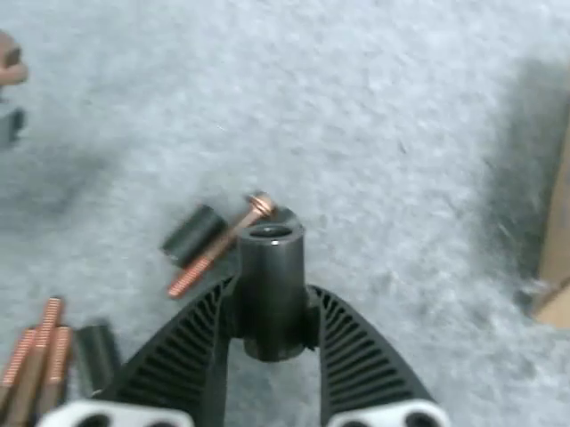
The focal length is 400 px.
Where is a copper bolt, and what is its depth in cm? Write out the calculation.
Pixel: (262, 205)
Edges: (168, 289), (269, 197)
Size in the image = √((269 - 168)² + (289 - 197)²) = 137 px
Real size ≈ 7.2 cm
Distance from the camera = focal length × real size / size in the image = 400 × 7.2 / 137 = 21.0 cm
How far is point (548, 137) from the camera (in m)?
0.227
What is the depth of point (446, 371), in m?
0.170
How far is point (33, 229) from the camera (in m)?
0.256
